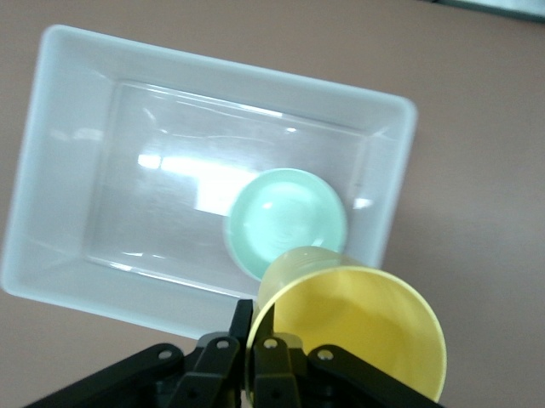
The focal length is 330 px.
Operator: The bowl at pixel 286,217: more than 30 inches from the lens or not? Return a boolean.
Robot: false
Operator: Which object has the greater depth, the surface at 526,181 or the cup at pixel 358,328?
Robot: the surface at 526,181
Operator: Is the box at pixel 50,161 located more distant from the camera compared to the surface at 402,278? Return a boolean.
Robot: false
